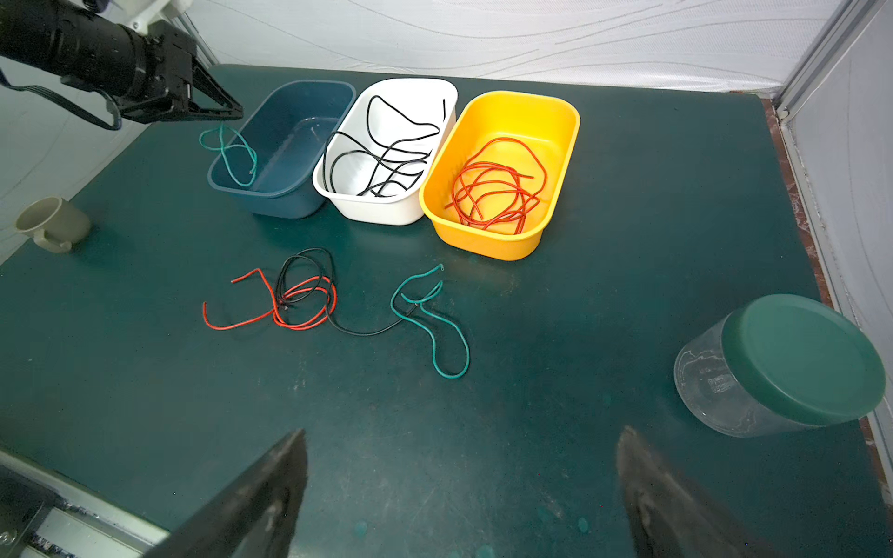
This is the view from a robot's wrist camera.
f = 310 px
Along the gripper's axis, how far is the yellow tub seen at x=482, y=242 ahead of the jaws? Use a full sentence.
The along-axis distance from the fingertips to the yellow tub seen at x=482, y=242 works out to 276 millimeters.
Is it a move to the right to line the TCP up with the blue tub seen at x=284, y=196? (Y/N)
N
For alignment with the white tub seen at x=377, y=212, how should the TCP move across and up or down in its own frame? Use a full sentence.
To center the white tub seen at x=377, y=212 on the tool axis, the gripper moves 106 millimeters left and 36 millimeters down.
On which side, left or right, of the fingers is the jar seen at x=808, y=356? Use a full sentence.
The jar seen at x=808, y=356 lies to the gripper's right.
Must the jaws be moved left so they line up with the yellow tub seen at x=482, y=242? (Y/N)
N
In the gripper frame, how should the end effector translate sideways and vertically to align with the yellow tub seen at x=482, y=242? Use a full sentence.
The alignment correction needed for the yellow tub seen at x=482, y=242 in the tool frame is 28 millimeters right and 51 millimeters down.
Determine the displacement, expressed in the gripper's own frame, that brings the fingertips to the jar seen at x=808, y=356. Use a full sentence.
Using the gripper's own axes, the move from the fingertips to the jar seen at x=808, y=356 is 231 millimeters right, 55 millimeters down and 97 millimeters forward.
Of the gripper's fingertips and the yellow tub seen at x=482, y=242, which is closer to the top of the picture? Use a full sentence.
The yellow tub seen at x=482, y=242 is nearer the top of the picture than the gripper's fingertips.
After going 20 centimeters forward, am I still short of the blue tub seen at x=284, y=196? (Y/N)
Y
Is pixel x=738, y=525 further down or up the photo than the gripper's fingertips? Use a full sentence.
Pixel x=738, y=525 is further down in the photo.
